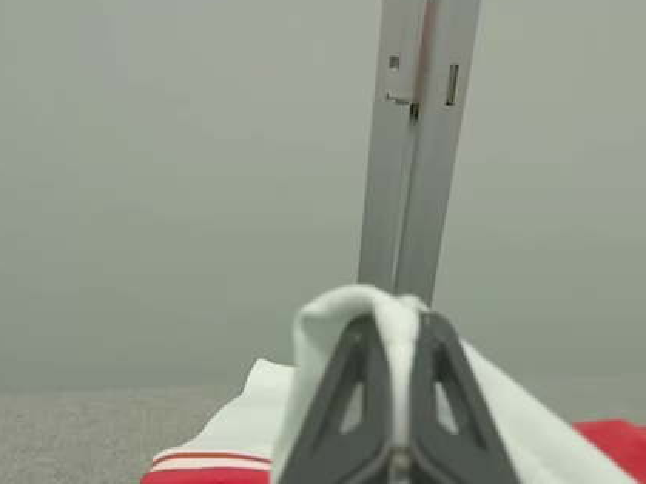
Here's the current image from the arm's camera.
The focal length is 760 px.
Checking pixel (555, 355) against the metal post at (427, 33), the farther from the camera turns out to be pixel (555, 355).
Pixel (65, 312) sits 26.4 inches from the camera.
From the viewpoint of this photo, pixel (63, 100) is 23.9 inches away.
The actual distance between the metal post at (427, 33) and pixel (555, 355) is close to 13.9 inches.
